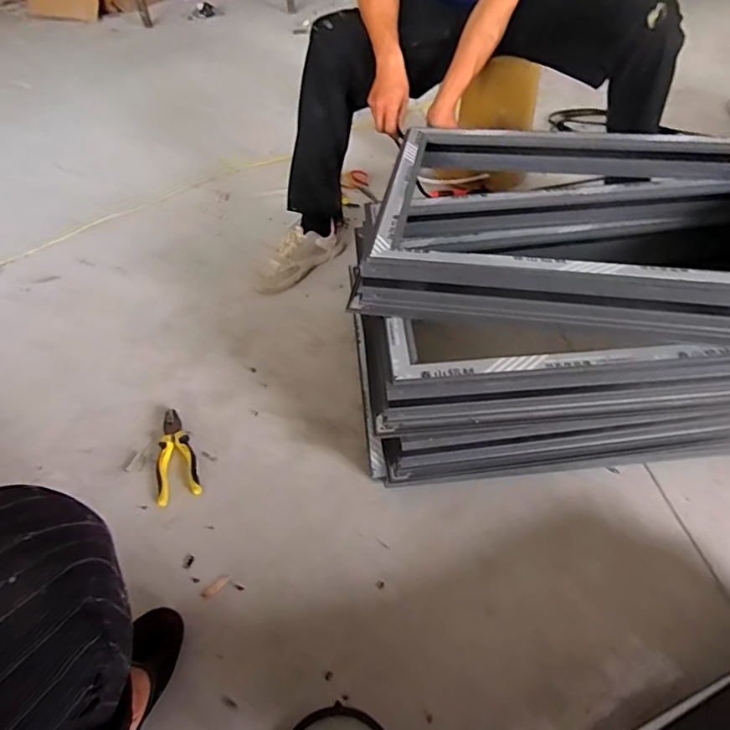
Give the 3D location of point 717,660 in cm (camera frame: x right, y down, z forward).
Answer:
(40.1, 33.7, 56.3)

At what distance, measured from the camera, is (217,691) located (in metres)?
0.618

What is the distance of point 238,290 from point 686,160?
982 millimetres

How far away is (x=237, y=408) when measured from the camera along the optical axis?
926 mm

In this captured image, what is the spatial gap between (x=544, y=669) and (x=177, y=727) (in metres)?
0.450

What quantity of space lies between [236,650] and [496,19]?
1.229 metres

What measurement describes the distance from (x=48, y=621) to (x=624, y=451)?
761 mm

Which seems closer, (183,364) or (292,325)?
(183,364)

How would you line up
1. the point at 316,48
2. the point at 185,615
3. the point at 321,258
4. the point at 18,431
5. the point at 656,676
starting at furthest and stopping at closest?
the point at 321,258, the point at 316,48, the point at 18,431, the point at 185,615, the point at 656,676

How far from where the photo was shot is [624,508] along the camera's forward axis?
0.743 m

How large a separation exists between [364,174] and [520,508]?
1.167 metres

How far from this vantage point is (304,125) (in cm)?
112.2

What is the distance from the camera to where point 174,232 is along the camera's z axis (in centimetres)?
135.2

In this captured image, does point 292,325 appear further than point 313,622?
Yes

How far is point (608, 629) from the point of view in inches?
24.37

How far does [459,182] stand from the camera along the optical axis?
4.695 ft

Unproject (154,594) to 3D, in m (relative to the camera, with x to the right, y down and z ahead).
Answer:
(-0.292, 0.319, 0.687)

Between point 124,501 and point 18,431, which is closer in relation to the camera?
point 124,501

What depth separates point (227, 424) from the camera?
2.959ft

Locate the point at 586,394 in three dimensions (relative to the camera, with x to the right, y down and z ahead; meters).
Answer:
(0.306, 0.041, 0.683)

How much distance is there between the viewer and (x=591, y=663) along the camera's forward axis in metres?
0.601

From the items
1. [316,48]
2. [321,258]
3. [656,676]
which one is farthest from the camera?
[321,258]

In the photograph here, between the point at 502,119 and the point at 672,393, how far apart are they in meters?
0.957
